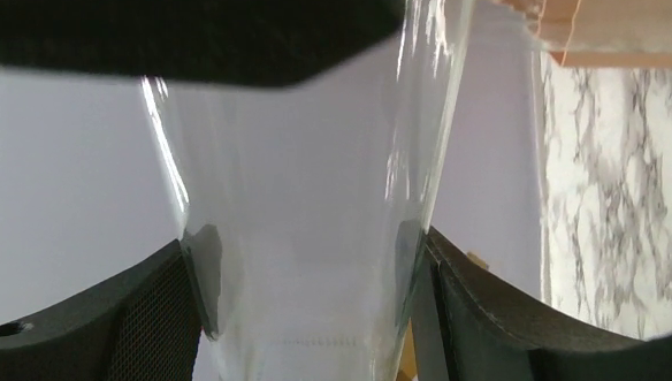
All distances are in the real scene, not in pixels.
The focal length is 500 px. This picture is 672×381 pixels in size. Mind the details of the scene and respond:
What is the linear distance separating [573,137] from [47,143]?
0.662 metres

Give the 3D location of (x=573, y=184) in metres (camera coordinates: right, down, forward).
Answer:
(0.264, -0.007, 0.553)

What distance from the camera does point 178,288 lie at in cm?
11.0

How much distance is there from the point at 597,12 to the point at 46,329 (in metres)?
0.395

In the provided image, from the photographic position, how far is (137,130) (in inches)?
26.34

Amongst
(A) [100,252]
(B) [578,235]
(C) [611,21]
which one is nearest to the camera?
(C) [611,21]

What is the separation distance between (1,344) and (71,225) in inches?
26.37

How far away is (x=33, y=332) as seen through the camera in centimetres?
7.4

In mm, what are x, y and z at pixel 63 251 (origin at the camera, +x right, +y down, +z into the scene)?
(-359, 80, 655)

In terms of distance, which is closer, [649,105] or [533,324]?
[533,324]

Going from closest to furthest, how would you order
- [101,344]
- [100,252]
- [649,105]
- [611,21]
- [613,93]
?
[101,344]
[611,21]
[649,105]
[613,93]
[100,252]

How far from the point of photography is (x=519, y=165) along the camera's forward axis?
0.671 metres

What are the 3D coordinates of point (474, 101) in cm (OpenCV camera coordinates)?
(19.0, -12.2, 68.2)

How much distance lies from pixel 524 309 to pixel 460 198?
597mm

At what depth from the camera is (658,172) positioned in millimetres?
402

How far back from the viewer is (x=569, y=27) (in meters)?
0.373

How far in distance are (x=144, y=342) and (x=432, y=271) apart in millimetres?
59

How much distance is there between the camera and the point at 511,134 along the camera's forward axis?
67.5 centimetres

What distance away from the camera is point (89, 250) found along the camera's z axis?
656 mm

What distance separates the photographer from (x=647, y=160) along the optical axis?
41.8 centimetres

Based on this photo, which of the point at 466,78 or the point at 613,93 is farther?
the point at 466,78

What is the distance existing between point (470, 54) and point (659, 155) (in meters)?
0.338

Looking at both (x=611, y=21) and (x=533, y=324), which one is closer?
(x=533, y=324)
